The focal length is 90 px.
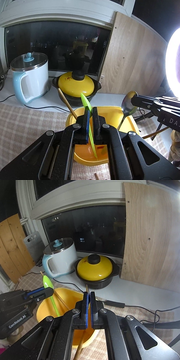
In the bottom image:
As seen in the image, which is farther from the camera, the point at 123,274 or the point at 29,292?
the point at 123,274

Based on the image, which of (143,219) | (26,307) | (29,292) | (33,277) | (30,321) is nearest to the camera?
(26,307)

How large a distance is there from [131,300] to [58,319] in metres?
0.304

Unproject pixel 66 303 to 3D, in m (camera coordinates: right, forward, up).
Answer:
(-0.066, 0.219, -0.092)

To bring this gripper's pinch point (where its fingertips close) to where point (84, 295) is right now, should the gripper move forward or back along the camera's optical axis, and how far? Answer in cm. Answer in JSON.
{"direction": "back", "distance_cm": 2.0}

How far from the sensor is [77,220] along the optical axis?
1.365 ft

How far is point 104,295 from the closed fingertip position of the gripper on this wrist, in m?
0.217

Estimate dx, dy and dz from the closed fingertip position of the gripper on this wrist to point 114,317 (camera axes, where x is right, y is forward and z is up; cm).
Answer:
(2.3, -6.2, -0.4)

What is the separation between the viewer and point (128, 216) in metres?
0.222

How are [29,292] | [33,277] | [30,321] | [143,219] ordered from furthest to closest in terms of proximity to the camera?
[33,277] → [30,321] → [143,219] → [29,292]

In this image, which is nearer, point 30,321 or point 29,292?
point 29,292

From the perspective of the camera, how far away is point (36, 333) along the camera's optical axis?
4.4 centimetres

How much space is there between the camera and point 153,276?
289 mm

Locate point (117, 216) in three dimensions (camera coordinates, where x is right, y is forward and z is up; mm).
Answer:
(126, 317, 242)

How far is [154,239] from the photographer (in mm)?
219

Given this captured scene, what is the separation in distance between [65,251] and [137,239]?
29.9cm

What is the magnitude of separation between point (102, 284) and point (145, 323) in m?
0.224

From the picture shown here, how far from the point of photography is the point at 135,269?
0.320 m

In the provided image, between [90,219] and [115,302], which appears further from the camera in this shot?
[90,219]

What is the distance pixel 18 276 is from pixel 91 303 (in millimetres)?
634

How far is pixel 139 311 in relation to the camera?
0.247 m

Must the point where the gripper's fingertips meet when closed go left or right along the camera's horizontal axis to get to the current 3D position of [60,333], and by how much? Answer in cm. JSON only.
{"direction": "left", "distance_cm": 2.1}

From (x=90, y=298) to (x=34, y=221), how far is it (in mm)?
686

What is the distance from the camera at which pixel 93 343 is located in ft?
0.637

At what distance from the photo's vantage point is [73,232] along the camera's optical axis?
1.599 feet

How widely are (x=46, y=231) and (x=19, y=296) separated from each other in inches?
24.31

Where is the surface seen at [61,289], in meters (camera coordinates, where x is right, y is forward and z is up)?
(-0.070, 0.200, -0.047)
